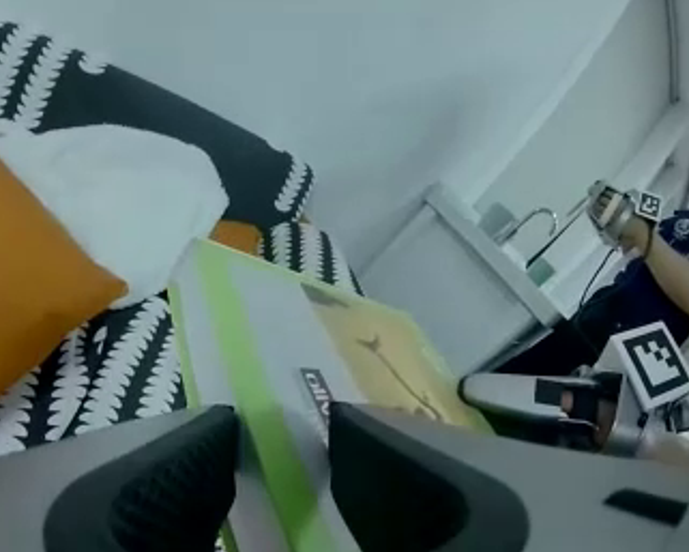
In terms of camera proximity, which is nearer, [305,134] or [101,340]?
[101,340]

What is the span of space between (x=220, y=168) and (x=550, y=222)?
1464 millimetres

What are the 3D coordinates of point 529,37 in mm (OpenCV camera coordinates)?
(578, -679, 784)

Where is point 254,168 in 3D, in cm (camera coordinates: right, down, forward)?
(-18.9, -23.1, 65.1)

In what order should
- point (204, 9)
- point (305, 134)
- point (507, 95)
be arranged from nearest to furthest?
point (204, 9) < point (305, 134) < point (507, 95)

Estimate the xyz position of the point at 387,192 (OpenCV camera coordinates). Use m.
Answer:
(0.134, -0.251, 0.970)

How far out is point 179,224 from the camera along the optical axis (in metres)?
0.491

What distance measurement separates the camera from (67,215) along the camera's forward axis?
381 millimetres

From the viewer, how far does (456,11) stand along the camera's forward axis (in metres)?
0.654

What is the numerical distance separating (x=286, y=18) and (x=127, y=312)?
625mm

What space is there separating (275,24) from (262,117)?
0.198 metres

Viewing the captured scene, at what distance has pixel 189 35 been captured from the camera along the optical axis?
466 mm

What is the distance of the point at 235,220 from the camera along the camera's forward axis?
652 mm

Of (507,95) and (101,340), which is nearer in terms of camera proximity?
(101,340)

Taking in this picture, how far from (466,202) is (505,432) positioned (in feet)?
3.445

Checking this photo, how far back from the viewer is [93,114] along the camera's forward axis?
0.416 m

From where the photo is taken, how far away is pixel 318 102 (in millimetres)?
681

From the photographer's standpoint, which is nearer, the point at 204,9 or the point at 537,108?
the point at 204,9

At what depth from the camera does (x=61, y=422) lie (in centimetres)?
27.1

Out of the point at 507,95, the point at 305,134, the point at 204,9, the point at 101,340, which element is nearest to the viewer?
the point at 101,340

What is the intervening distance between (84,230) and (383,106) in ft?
2.352

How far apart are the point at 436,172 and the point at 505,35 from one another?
452 mm

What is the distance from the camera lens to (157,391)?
39.6cm
